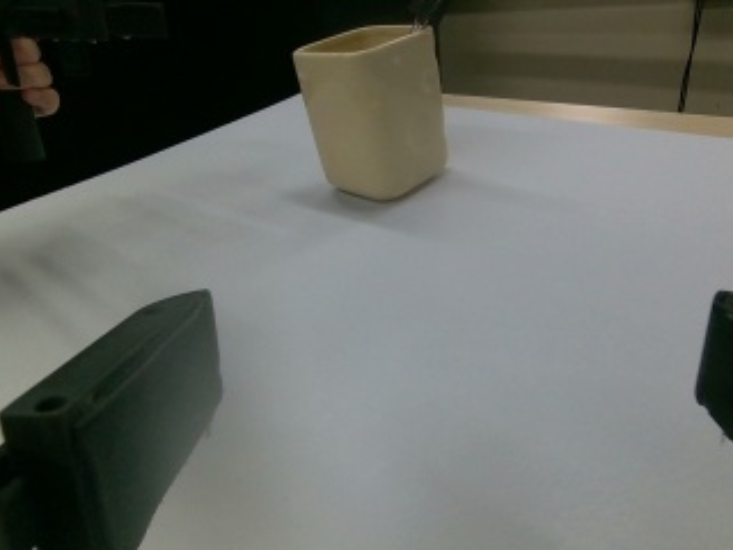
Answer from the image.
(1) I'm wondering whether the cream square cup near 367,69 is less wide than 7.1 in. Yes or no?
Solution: yes
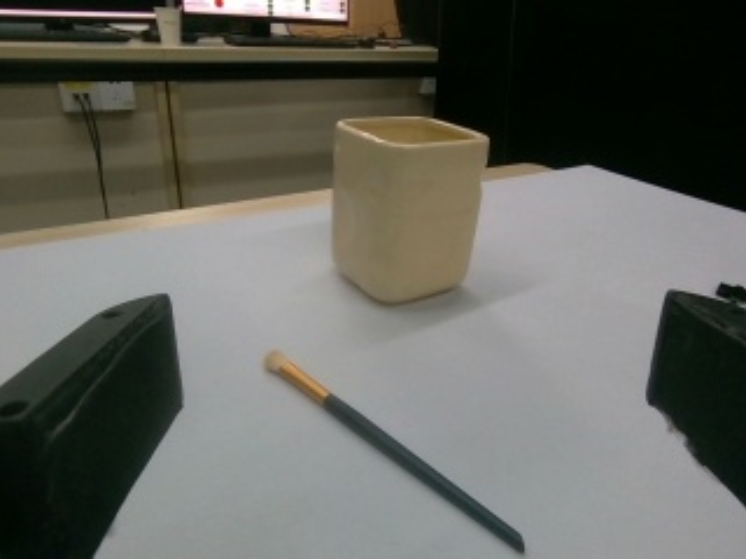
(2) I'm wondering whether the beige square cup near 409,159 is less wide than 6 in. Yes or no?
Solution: yes
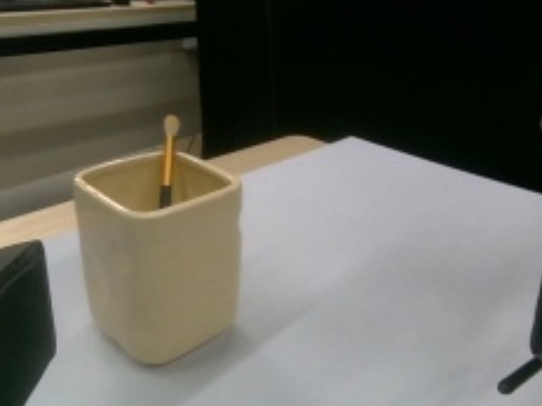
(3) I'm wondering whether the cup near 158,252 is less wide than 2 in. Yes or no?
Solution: no
